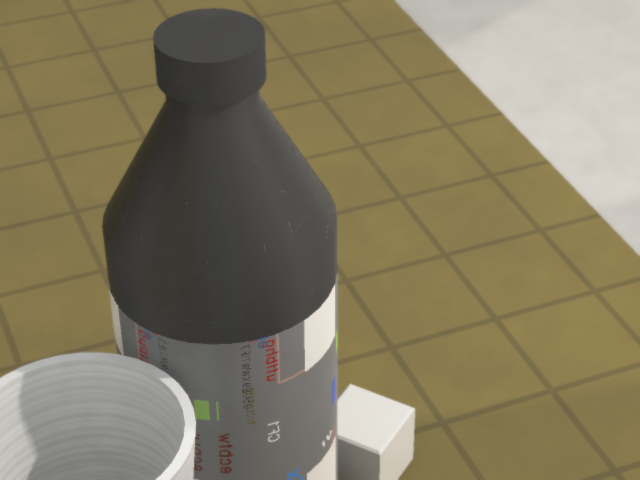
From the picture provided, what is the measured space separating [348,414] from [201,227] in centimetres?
14.6

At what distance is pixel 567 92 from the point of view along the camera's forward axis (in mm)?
2062

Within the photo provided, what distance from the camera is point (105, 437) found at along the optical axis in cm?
44.4

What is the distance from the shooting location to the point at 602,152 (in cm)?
194.0

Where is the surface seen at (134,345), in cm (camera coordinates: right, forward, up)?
(-5.4, 43.0, -3.1)

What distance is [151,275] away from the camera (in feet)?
1.33

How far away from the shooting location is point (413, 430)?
0.53 metres

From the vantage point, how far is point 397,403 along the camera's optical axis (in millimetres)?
528

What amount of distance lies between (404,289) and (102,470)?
0.677 ft

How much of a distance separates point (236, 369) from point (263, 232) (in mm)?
43

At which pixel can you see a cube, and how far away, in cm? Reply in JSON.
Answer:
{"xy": [372, 436], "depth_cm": 51.5}

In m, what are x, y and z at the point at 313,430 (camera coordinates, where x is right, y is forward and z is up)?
(-0.002, 0.453, -0.059)

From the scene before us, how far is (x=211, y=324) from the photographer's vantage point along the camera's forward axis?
41.0cm

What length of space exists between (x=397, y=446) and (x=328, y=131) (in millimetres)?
238

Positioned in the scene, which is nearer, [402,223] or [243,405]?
[243,405]

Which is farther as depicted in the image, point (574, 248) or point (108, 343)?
point (574, 248)

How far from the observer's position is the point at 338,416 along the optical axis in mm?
523

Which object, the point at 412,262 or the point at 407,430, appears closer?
the point at 407,430
